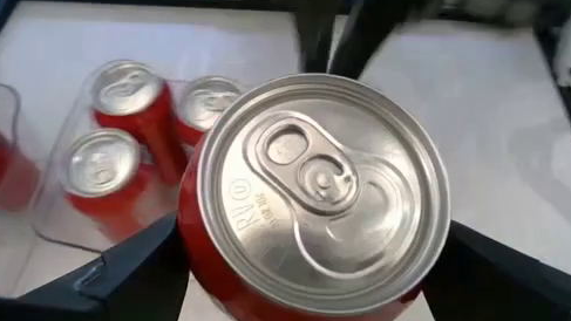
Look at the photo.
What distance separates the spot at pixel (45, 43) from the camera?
Approximately 484 millimeters
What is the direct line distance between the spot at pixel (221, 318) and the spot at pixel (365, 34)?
Approximately 262 millimeters
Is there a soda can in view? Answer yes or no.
Yes
